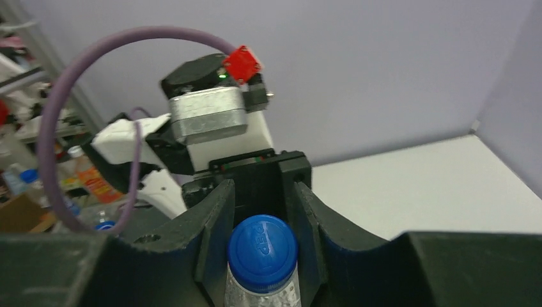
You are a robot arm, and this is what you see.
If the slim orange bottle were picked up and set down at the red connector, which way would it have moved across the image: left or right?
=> right
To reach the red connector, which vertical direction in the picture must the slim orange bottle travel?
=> up
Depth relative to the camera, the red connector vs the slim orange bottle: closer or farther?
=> closer
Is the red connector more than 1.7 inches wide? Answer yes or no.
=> no
